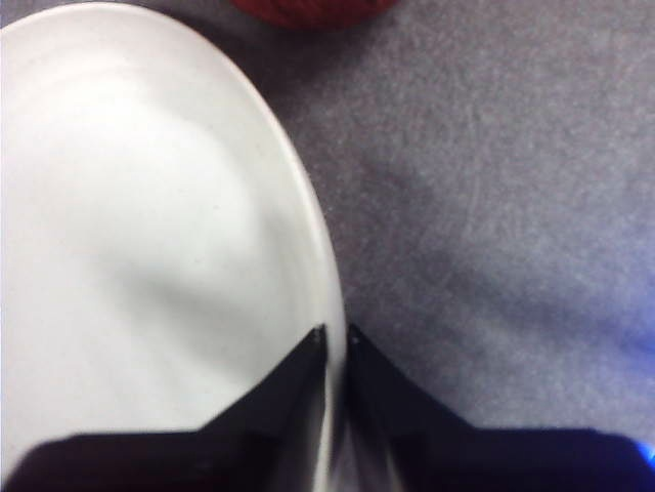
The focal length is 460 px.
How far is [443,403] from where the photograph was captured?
0.142 meters

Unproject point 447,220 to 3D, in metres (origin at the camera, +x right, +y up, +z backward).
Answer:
(0.034, 0.008, -0.140)

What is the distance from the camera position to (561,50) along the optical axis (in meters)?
0.130

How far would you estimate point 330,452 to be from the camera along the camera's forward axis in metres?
0.109

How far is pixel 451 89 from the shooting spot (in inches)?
5.47

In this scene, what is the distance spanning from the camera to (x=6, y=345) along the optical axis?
0.192 m

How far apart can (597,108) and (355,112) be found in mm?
68

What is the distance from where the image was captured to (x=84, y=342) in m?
0.183

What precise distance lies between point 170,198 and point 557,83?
12.8 centimetres

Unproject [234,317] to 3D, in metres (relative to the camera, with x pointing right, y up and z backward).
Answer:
(-0.034, -0.024, -0.157)

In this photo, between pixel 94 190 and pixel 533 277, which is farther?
pixel 94 190

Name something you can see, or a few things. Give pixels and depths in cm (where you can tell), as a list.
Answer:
- worktop (491, 205): 13.6 cm
- apple (308, 11)
- plate (144, 236): 17.0 cm

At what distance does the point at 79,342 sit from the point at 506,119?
17.5 centimetres

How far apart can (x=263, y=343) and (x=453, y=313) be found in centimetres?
6.1

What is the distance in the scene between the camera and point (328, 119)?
0.493 ft

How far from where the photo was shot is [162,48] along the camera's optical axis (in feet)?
0.495

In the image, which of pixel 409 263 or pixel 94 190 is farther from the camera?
pixel 94 190

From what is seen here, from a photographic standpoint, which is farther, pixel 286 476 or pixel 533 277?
pixel 533 277
